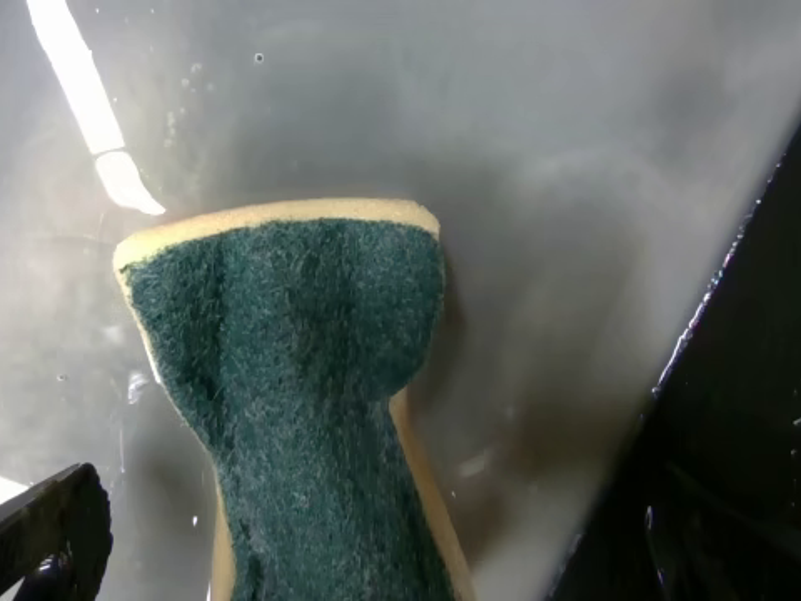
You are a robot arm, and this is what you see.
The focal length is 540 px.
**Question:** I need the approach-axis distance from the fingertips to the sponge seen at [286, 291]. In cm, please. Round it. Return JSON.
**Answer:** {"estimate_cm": 1}

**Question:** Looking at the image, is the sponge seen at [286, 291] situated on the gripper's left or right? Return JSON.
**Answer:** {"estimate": "left"}

